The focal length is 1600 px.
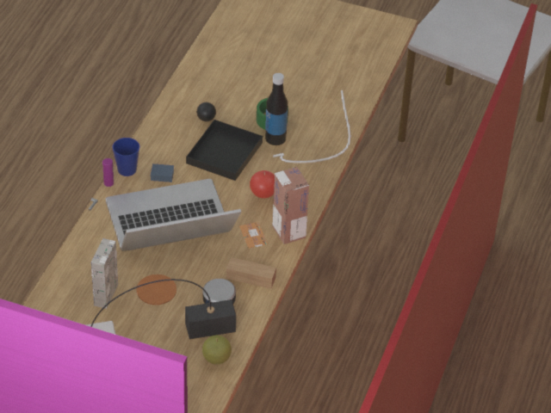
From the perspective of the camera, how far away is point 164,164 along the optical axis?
14.593ft

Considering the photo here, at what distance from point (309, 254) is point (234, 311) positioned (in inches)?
56.87

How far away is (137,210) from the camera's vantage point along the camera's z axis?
4334 millimetres

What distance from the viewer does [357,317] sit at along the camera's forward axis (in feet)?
17.192

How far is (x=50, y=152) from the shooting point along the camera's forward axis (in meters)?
5.750

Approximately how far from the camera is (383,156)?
5.794 m

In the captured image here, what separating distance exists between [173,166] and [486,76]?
1.438 meters

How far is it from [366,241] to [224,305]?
5.030 feet

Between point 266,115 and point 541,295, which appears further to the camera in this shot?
point 541,295

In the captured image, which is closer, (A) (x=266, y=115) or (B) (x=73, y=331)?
(B) (x=73, y=331)

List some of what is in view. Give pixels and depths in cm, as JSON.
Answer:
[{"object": "box", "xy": [104, 273], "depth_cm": 400.1}, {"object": "block", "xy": [162, 173], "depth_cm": 442.3}]

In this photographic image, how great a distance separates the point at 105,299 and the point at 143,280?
13.4 centimetres

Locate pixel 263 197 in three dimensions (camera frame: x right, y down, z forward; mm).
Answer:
(-34, -25, 4373)

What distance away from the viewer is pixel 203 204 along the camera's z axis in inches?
171.53

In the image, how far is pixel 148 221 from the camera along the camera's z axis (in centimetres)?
430.5

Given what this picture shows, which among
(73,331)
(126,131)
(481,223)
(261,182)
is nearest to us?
(73,331)

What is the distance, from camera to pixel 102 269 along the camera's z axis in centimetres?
399.4

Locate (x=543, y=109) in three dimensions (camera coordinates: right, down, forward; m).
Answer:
(0.988, -0.357, 5.910)
